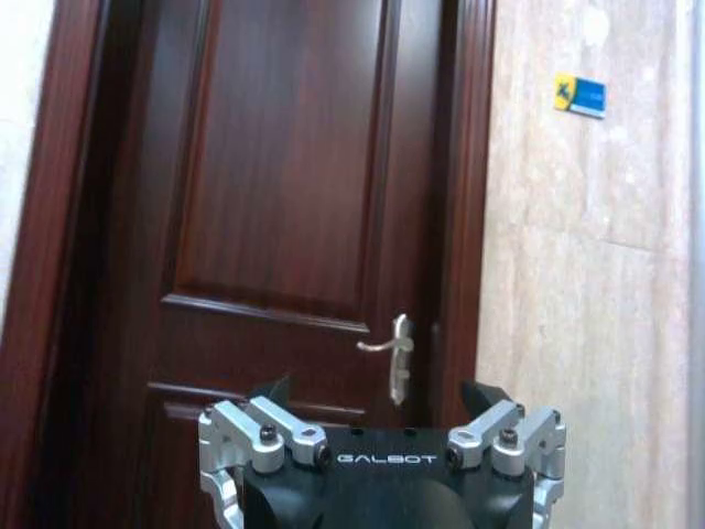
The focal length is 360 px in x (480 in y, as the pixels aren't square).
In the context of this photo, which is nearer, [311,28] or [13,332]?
[13,332]

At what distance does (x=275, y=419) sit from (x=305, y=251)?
2.111 feet

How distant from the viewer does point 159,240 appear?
739 millimetres

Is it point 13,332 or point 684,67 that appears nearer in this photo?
point 13,332

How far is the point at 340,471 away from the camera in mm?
126

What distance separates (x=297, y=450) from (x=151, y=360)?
2.351 ft

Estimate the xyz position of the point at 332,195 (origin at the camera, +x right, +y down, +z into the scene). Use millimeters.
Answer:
(-63, -124, 796)

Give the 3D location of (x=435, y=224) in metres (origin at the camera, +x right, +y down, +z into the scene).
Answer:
(0.167, -0.076, 0.792)

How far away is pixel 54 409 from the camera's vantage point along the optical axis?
61.4 centimetres

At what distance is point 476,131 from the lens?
73.8 cm

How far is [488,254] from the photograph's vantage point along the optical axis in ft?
2.407

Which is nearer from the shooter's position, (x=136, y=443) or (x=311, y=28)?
(x=136, y=443)

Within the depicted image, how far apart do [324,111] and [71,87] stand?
0.472 metres

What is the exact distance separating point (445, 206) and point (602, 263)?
349 millimetres

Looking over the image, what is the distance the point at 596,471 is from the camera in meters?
0.719

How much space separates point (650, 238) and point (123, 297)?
1.127 m

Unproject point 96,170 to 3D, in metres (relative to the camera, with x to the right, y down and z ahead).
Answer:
(-0.503, -0.142, 0.671)

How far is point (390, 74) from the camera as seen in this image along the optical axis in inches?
33.01

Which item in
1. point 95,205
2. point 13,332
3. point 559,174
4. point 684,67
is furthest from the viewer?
point 684,67

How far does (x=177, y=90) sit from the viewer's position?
764 mm

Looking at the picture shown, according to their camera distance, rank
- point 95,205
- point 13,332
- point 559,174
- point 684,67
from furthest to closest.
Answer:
point 684,67 > point 559,174 > point 95,205 > point 13,332

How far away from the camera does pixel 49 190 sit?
61.1 centimetres

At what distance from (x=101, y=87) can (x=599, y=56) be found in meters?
1.051
